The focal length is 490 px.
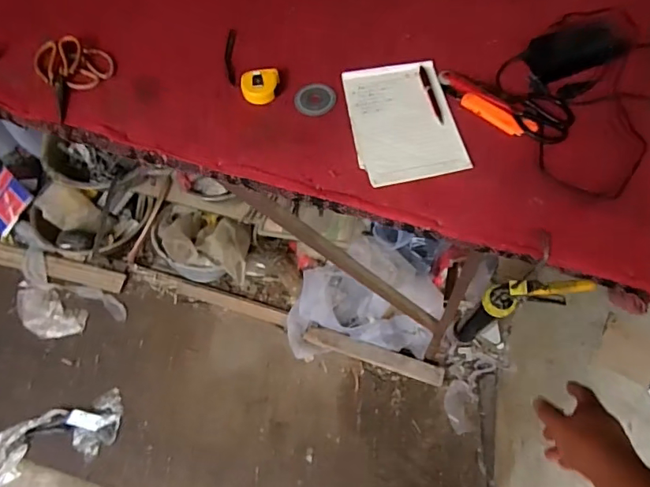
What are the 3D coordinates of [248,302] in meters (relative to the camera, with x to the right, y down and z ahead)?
(-0.252, 0.194, 1.654)

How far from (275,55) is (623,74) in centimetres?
67.3

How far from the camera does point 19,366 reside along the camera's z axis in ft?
5.235

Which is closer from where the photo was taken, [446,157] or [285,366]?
[446,157]

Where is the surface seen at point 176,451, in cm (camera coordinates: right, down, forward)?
(-42.9, 60.3, 146.5)

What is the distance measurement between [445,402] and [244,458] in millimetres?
610

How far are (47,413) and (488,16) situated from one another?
1.598 metres

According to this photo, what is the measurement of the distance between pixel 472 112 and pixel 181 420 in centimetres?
120.0

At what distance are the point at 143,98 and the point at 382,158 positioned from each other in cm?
48.5

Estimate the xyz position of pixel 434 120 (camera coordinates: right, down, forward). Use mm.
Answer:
(201, -224, 894)

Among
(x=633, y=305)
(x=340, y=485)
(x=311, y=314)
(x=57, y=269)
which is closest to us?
(x=633, y=305)

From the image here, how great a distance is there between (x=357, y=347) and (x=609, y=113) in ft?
3.164

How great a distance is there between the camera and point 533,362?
156.6 centimetres

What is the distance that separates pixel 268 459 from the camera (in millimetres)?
1437

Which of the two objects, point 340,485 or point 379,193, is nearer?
point 379,193

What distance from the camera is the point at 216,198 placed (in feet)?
4.920

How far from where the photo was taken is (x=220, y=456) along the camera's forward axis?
4.749ft

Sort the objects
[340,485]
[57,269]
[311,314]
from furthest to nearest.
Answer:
1. [57,269]
2. [311,314]
3. [340,485]

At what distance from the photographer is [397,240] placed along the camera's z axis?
58.93 inches

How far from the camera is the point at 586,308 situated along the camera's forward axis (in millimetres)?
1567

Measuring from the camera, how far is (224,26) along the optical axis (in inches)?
41.93

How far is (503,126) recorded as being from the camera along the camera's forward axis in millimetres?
872

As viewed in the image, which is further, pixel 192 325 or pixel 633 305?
pixel 192 325
